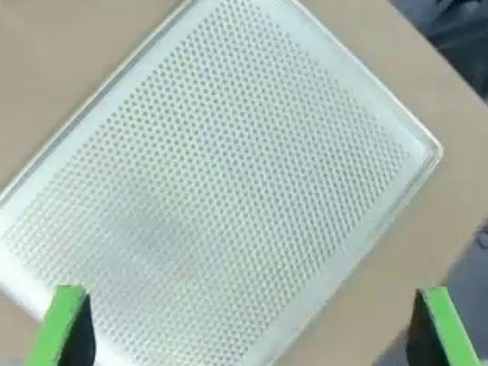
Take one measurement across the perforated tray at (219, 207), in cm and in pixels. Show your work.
Physical size: about 30.7 cm
Opposite edges: (96, 96), (325, 302)
Size in the image = sqrt((325 - 96)^2 + (302 - 96)^2) = 308 px
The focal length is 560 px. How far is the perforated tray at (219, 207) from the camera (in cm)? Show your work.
Distance from the camera = focal length * physical size / size in the image = 560 * 30.7 / 308 = 55.8 cm
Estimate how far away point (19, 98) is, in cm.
51.6
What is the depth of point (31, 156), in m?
0.52
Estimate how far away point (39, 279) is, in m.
0.51
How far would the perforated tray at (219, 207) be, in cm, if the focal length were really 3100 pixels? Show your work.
Distance from the camera = focal length * physical size / size in the image = 3100 * 30.7 / 308 = 309.0 cm
